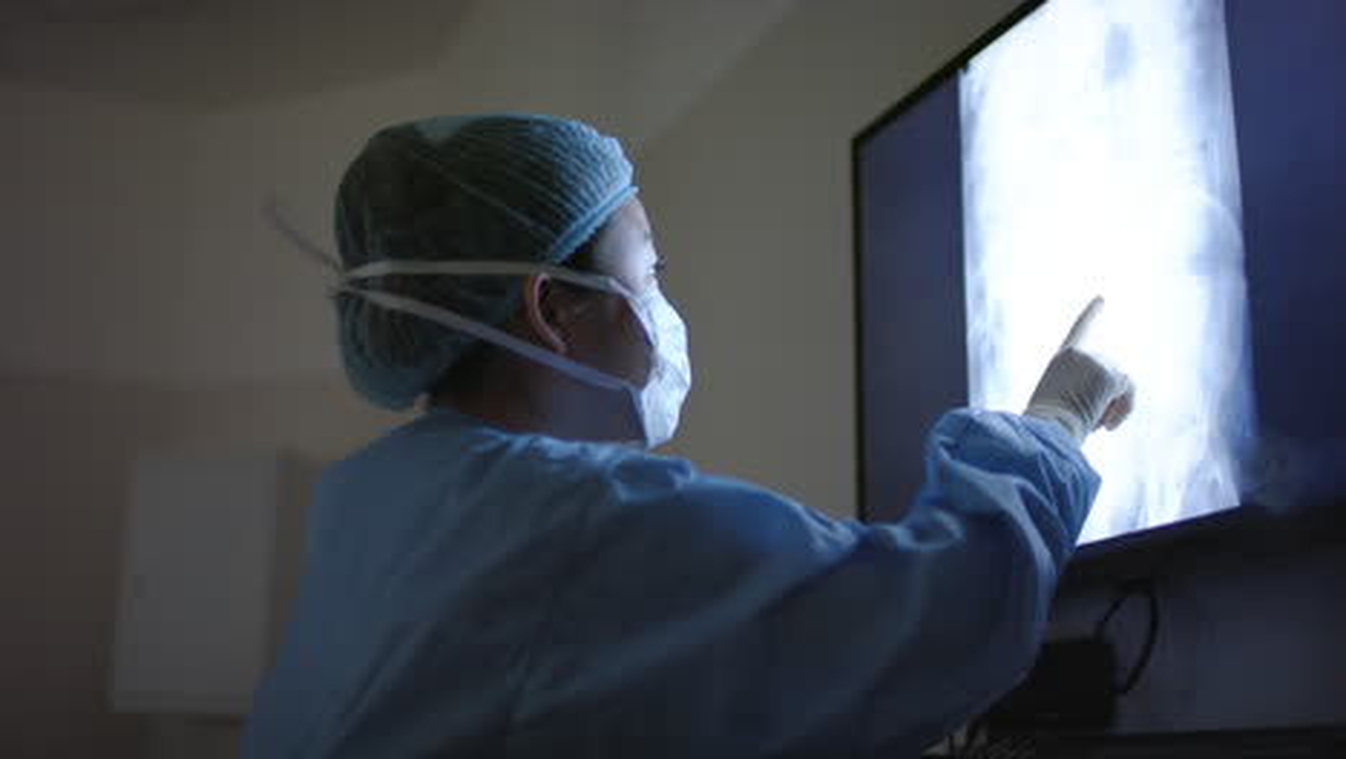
[INFO] the white latex glove grip opening (m): 0.10
